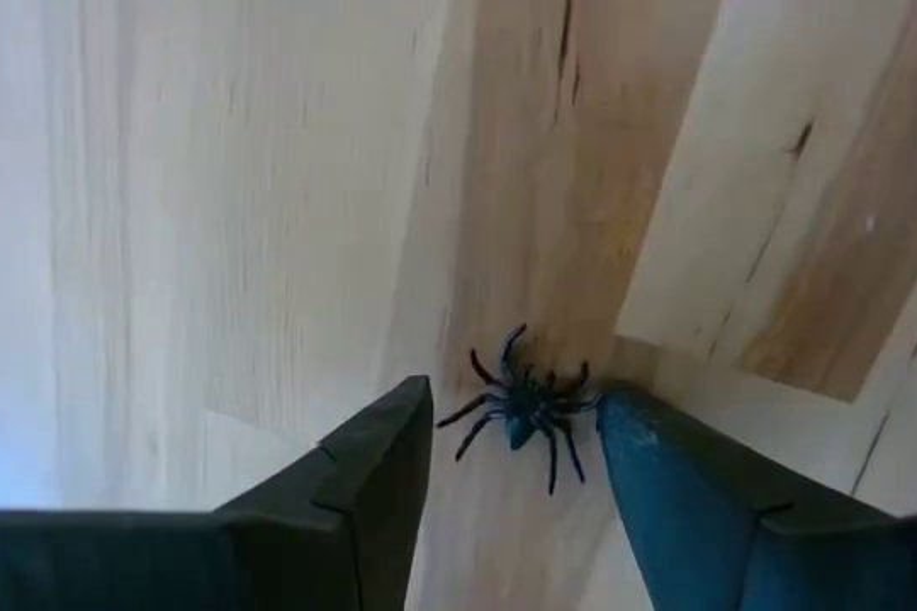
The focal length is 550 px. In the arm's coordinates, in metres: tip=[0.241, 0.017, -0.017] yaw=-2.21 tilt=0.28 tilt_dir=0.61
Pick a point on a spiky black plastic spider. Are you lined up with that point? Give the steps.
Spiky black plastic spider: pixel (522, 408)
Spot straight below the gripper: (526, 406)
Error right in the image ~ 0.000 m
Error up in the image ~ 0.002 m
Image right, in the arm's axes = (cos(yaw), sin(yaw)) = (cos(-2.21), sin(-2.21)) = (-0.597, -0.803)
Image up, in the arm's axes = (-sin(yaw), cos(yaw)) = (0.803, -0.597)
Move = error right * image right + error up * image up = 0.000 * (-0.597, -0.803) + 0.002 * (0.803, -0.597) = (0.002, -0.001) m
New position = tip + move = (0.241, 0.017) + (0.002, -0.001) = (0.243, 0.016) m
Length of the move = sqrt(0.002**2 + (-0.001)**2) = 0.002 m
Lined up (within 0.02 m)? 0.002 < 0.02, so yes
